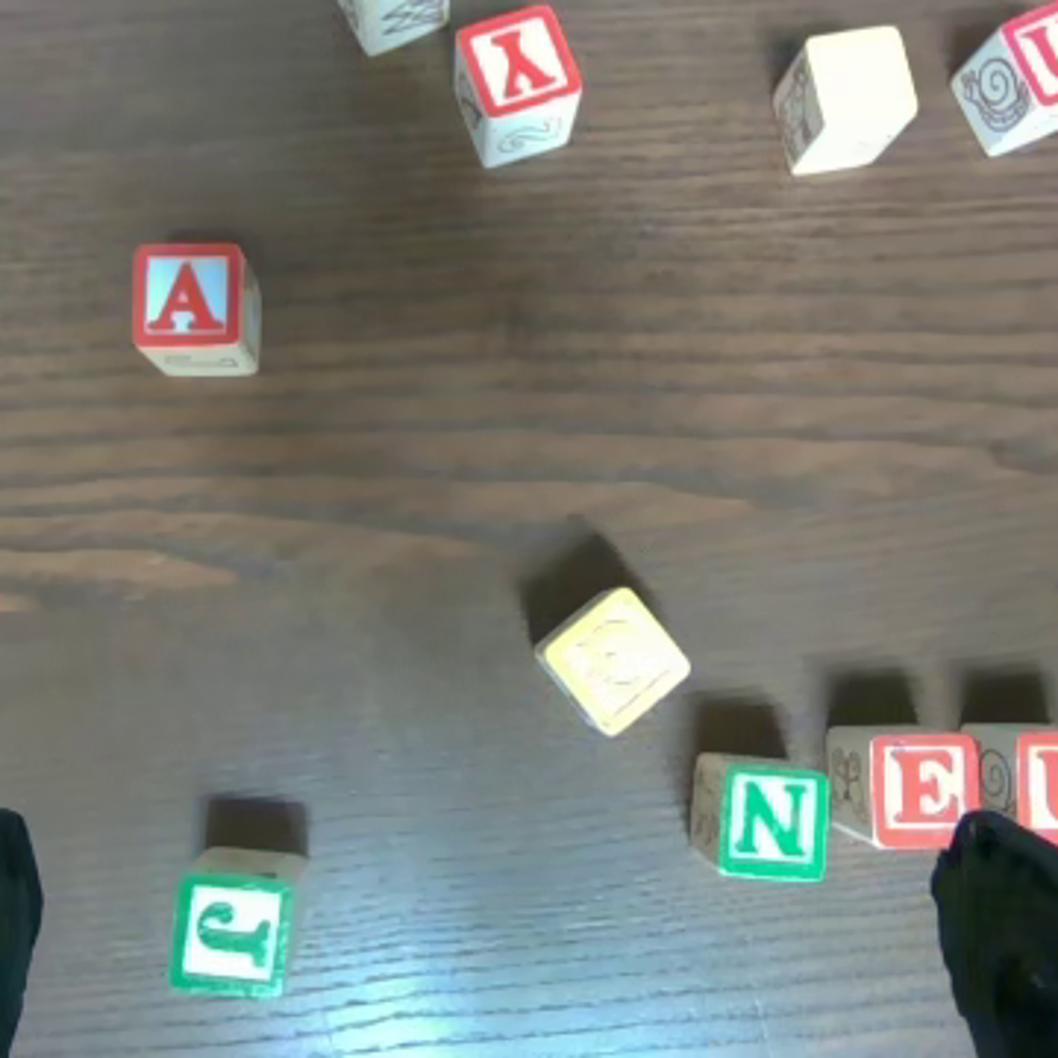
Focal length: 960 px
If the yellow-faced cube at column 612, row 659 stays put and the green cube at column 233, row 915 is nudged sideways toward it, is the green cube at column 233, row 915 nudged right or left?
right
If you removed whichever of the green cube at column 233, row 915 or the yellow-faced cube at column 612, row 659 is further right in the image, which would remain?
the green cube
